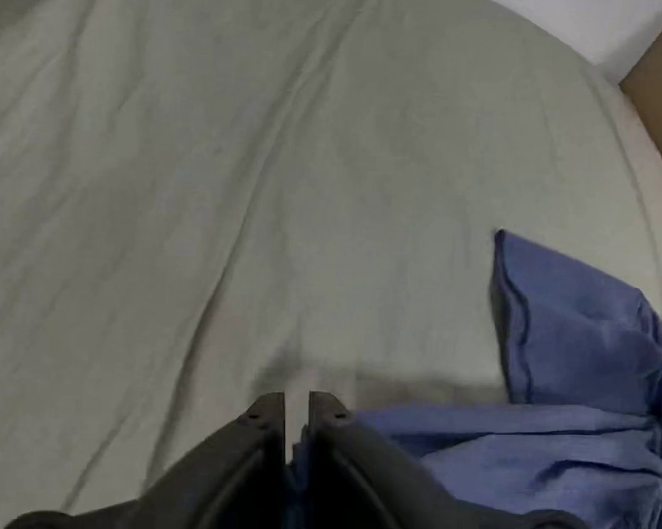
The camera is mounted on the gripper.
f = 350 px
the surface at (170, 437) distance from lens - 14.4 cm.
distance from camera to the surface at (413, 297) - 21.6 cm.
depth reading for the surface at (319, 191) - 22.9 cm.
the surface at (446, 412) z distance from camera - 17.2 cm.
